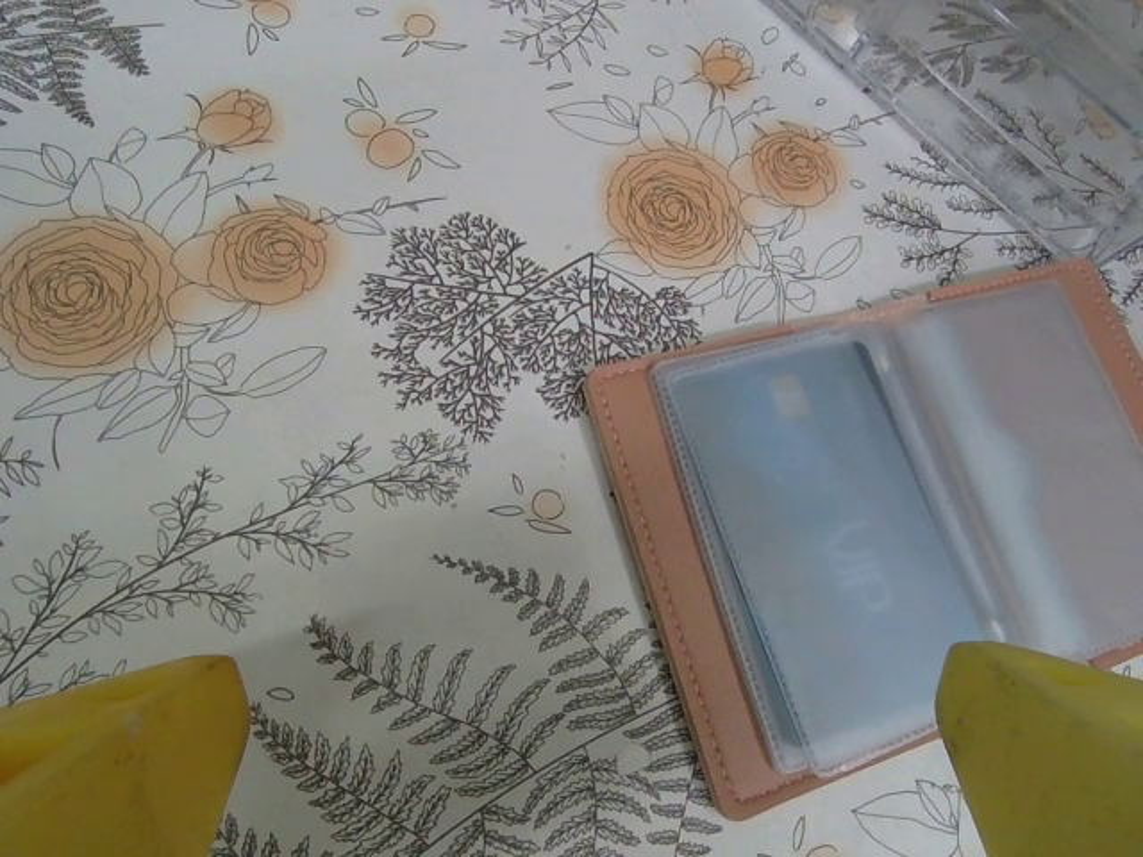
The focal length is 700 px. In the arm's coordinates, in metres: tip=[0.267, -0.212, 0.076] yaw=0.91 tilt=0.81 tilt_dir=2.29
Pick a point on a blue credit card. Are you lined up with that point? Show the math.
Blue credit card: at (840, 563)
Where the gripper would land if lowered straight down: (533, 681)
Offset right in the picture ≈ 0.069 m
Offset up in the picture ≈ 0.025 m
Picture right, in the arm's axes = (cos(yaw), sin(yaw)) = (cos(0.91), sin(0.91)) = (0.614, 0.790)
Picture up, in the arm's axes = (-sin(yaw), cos(yaw)) = (-0.790, 0.614)
Move = offset right × picture right + offset up × picture up = 0.069 × (0.614, 0.790) + 0.025 × (-0.790, 0.614) = (0.023, 0.070) m
New position = tip + move = (0.267, -0.212) + (0.023, 0.070) = (0.290, -0.142) m
Distance to move = √(0.023² + 0.070²) = 0.074 m
Lined up (within 0.02 m)? 0.074 ≥ 0.02, so no
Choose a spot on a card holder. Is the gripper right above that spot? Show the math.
Card holder: at (854, 491)
Where the gripper would land if lowered straight down: (533, 681)
Offset right in the picture ≈ 0.076 m
Offset up in the picture ≈ 0.043 m
Picture right, in the arm's axes = (cos(yaw), sin(yaw)) = (cos(0.91), sin(0.91)) = (0.614, 0.790)
Picture up, in the arm's axes = (-sin(yaw), cos(yaw)) = (-0.790, 0.614)
Move = offset right × picture right + offset up × picture up = 0.076 × (0.614, 0.790) + 0.043 × (-0.790, 0.614) = (0.013, 0.086) m
New position = tip + move = (0.267, -0.212) + (0.013, 0.086) = (0.280, -0.126) m
Distance to move = √(0.013² + 0.086²) = 0.087 m
Lined up (within 0.02 m)? 0.087 ≥ 0.02, so no
